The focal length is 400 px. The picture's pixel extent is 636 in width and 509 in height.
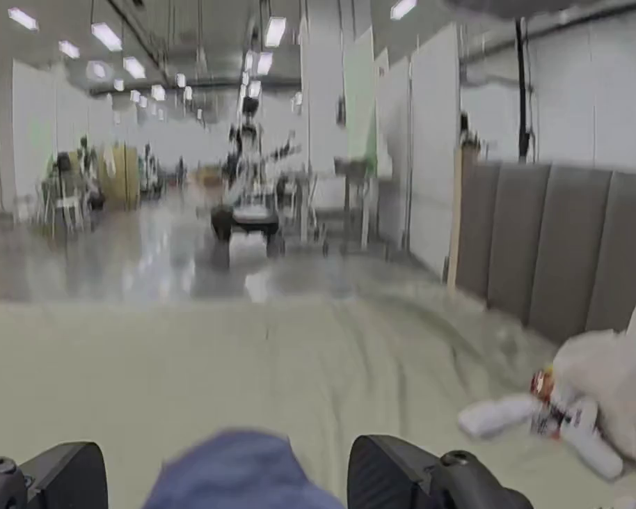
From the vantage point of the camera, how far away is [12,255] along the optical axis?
11.435ft

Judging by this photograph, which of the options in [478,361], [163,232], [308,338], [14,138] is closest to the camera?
[478,361]

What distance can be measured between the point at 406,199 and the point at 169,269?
216.9 centimetres

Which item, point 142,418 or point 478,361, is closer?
point 142,418

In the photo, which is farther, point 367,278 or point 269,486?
point 367,278

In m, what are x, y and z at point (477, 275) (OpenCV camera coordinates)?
(0.412, 0.050, 0.976)

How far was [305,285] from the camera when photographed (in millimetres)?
2781

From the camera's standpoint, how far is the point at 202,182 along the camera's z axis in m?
6.813

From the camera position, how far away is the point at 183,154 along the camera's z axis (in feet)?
21.862

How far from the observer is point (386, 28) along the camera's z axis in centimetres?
611.0

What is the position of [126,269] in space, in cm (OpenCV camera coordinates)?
(-163.9, 12.1, 311.9)

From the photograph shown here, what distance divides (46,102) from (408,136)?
607.1 centimetres

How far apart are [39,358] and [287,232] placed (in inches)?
146.05

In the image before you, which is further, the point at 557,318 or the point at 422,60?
the point at 422,60

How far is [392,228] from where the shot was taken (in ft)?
12.771

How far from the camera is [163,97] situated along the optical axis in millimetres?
6455

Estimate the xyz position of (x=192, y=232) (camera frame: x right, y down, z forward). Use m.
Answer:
(-1.496, -0.275, 4.564)

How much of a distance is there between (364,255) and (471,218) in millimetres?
2650

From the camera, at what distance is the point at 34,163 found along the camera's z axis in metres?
5.439

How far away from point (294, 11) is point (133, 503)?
7.210 m

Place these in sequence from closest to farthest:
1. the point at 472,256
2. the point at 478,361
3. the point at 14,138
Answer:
the point at 478,361, the point at 472,256, the point at 14,138

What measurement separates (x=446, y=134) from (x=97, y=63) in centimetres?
652.3

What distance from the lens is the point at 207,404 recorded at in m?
0.520
